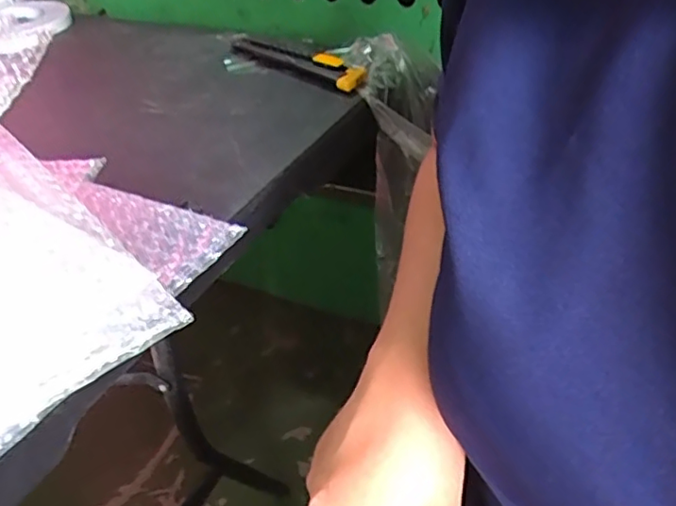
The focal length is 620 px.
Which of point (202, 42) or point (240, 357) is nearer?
point (202, 42)

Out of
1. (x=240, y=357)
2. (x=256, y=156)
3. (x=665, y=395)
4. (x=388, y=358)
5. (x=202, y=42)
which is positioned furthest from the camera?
(x=240, y=357)

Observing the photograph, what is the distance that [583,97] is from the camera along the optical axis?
20.8cm

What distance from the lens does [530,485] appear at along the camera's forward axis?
8.56 inches

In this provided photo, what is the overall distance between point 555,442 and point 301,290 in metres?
1.10

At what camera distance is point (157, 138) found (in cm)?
46.8

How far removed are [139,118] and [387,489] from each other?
35.6 cm

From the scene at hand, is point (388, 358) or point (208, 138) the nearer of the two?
point (388, 358)

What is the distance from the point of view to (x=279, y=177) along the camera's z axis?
42.1 centimetres

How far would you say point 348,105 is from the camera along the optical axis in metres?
0.51

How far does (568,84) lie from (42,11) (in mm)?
717

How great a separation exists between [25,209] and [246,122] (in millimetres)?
218

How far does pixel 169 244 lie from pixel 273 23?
61.4cm

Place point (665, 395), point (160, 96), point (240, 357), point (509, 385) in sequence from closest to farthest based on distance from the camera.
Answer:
point (665, 395) < point (509, 385) < point (160, 96) < point (240, 357)

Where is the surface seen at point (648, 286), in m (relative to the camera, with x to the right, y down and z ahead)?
(0.095, 0.010, 0.191)

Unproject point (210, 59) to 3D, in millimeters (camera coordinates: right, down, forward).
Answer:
(-126, -191, 610)

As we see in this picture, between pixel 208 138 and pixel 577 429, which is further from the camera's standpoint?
pixel 208 138

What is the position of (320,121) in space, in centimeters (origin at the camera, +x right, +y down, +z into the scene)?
(-1.4, -10.3, 48.5)

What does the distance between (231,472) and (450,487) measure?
60.3cm

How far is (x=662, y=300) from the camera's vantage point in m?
0.19

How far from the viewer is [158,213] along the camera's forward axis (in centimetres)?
32.9

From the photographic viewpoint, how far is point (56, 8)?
0.77 metres

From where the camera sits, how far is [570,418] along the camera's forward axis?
20.6 centimetres
